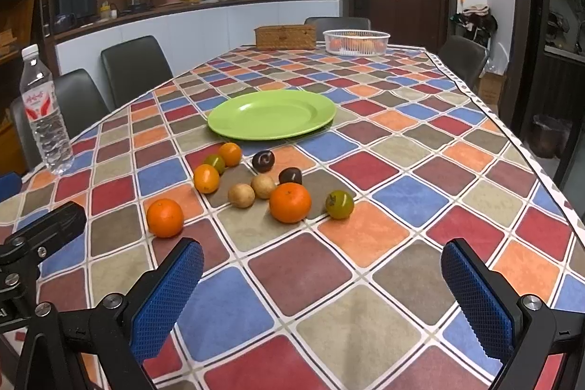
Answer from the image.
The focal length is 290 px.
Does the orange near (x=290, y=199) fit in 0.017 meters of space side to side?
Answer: No.
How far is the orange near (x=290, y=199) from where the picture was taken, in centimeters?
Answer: 27 centimeters.
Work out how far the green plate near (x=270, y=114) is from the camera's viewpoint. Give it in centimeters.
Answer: 51 centimeters.
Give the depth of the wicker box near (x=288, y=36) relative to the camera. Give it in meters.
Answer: 1.12 meters.
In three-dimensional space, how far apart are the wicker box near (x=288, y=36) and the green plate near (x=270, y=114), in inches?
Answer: 29 inches.
